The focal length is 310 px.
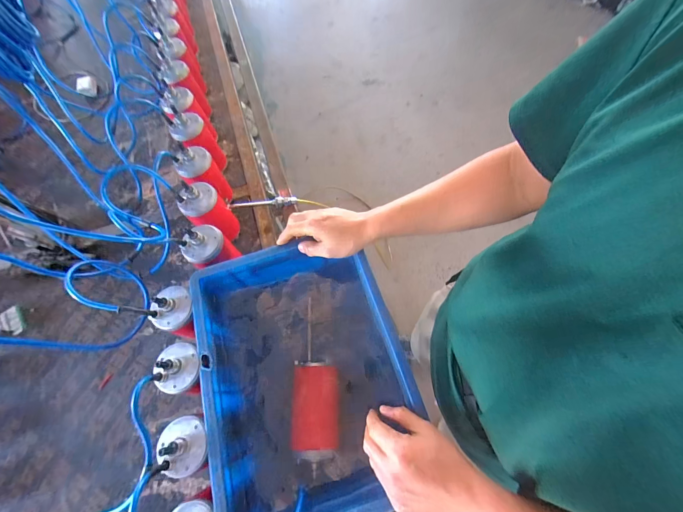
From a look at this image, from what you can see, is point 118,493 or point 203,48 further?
point 203,48

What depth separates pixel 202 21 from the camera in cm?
100.5

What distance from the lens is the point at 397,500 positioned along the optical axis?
0.348 m

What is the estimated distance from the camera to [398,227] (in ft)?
1.528

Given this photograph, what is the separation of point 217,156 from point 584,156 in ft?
2.528

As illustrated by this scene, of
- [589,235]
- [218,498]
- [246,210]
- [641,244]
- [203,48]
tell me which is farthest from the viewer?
[203,48]

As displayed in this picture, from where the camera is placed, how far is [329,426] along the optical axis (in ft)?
1.570

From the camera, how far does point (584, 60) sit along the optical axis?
0.277 metres

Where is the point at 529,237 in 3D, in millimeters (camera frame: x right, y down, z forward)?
(171, -17, 278)

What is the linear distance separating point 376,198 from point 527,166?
1172 mm

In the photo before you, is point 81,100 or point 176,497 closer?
point 176,497

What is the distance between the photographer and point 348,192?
1.550 metres

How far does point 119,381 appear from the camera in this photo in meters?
0.587

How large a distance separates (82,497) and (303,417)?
0.391 metres

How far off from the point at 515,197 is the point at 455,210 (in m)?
0.075

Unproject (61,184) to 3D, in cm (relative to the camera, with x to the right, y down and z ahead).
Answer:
(-72.7, -18.5, 79.3)

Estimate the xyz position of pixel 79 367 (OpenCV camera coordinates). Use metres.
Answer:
(-0.513, 0.219, 0.597)

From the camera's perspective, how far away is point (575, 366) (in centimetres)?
22.5

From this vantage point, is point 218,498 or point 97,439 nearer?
point 218,498

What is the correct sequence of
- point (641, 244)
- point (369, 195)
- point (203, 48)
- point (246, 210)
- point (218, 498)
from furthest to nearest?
point (369, 195) > point (203, 48) > point (246, 210) > point (218, 498) > point (641, 244)

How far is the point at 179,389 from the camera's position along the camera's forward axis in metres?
0.450

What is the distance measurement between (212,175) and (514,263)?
65.0cm

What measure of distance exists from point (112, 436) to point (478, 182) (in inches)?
29.21
